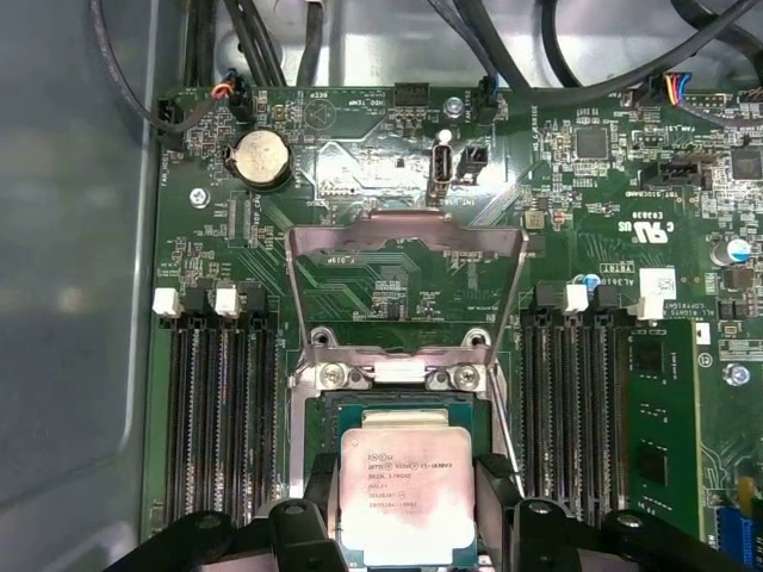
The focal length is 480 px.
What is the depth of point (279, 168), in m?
0.171
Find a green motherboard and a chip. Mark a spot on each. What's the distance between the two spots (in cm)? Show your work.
Green motherboard: pixel (632, 197), depth ≈ 17.6 cm
Chip: pixel (591, 145), depth ≈ 17.8 cm
Difference across the image ≈ 2.4 cm
Depth difference = 17.8 - 17.6 = 0.2 cm
Straight-line distance = √(difference across the image² + depth difference²) = √(2.4² + 0.2²) = 2.4 cm
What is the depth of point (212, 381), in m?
0.168
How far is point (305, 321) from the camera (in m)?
0.171
